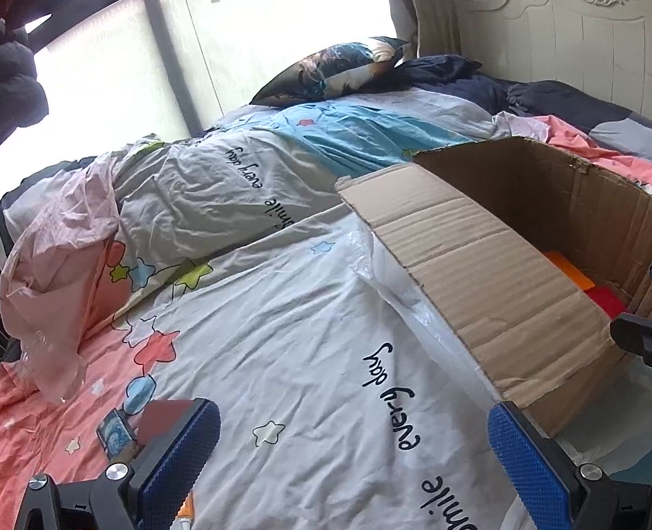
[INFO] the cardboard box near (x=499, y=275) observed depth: 6.1 inches
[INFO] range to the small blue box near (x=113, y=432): 11.3 inches
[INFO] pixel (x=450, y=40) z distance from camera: 49.5 inches
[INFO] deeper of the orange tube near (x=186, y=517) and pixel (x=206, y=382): pixel (x=206, y=382)
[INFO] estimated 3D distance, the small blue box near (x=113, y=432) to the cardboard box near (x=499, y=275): 16.3 inches
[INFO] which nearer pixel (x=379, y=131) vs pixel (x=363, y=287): pixel (x=363, y=287)
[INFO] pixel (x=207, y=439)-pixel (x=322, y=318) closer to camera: pixel (x=207, y=439)
